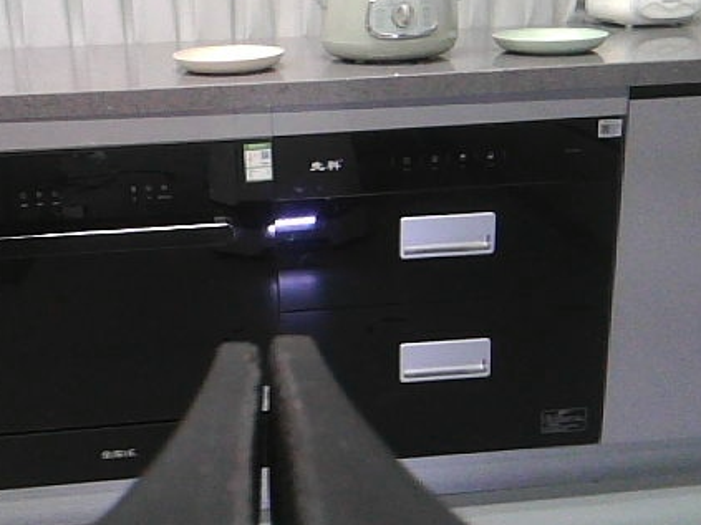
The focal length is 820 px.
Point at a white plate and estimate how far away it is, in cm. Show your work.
Pixel: (249, 62)
Endpoints: (174, 59), (279, 59)
Span in the image = 279 - 174 = 105 px
Actual span ≈ 17.5 cm
Depth = focal length × actual span / span in the image = 820 × 17.5 / 105 = 136.7 cm
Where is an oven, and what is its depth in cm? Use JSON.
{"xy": [443, 255], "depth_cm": 140.4}
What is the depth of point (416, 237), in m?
1.390
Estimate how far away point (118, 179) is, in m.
1.317
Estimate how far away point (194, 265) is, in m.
1.367
